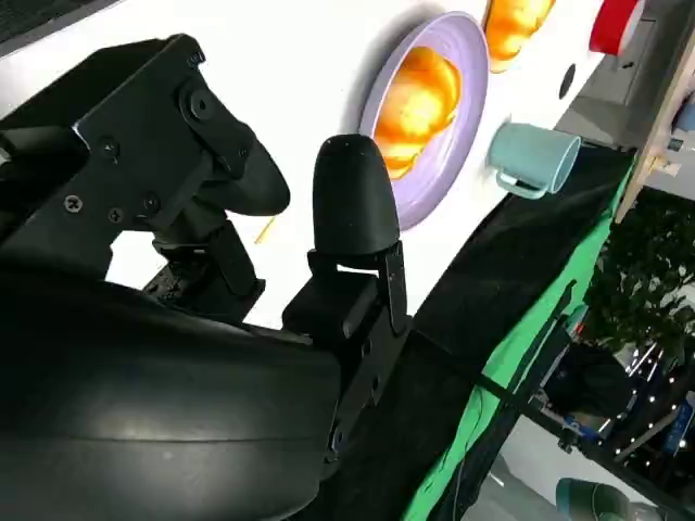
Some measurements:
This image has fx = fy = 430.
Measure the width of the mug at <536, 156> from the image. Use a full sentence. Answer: In reality, the mug at <536, 156> is 11.1 centimetres wide.
